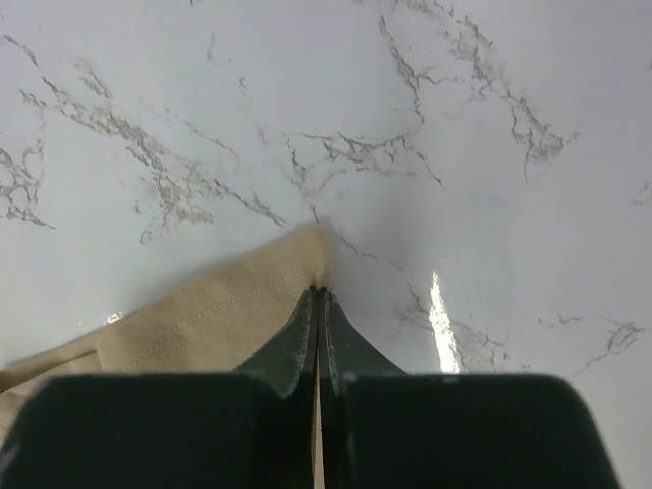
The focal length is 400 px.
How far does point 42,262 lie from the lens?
0.560ft

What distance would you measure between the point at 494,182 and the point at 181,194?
4.57 inches

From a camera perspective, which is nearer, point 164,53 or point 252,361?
point 252,361

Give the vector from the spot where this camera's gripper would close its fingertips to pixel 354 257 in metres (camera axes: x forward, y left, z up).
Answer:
(0.000, -0.013, 0.016)

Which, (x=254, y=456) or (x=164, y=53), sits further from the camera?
(x=164, y=53)

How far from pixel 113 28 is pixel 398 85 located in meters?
0.11

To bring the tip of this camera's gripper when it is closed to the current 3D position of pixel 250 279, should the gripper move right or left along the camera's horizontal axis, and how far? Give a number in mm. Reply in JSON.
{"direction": "left", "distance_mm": 27}

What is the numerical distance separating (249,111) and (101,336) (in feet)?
0.37

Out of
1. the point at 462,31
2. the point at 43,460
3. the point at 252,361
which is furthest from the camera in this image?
the point at 462,31

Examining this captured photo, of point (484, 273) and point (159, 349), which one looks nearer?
point (484, 273)

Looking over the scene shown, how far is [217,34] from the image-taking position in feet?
0.47

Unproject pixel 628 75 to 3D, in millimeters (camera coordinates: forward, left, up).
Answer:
(126, -97, 54)

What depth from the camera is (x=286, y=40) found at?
0.14 m

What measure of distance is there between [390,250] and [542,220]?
5.3cm

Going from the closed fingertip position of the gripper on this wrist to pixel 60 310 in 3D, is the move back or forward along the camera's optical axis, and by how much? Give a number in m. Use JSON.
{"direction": "forward", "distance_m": 0.024}

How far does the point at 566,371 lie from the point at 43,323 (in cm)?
21.6

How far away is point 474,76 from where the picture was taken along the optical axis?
0.13m

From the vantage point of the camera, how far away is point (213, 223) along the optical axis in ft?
0.51

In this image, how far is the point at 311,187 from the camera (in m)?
0.15

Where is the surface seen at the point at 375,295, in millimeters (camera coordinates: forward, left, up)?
(150, -19, -19)

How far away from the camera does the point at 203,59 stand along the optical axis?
0.479 feet

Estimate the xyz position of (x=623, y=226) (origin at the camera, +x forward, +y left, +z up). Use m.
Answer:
(0.133, -0.101, 0.006)

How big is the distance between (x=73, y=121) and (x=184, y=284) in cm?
7.9

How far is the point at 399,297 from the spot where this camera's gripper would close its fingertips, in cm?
3.0

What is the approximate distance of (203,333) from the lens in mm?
162

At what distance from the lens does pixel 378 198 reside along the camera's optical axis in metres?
0.14

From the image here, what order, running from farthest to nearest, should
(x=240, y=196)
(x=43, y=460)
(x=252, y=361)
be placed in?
(x=240, y=196), (x=252, y=361), (x=43, y=460)
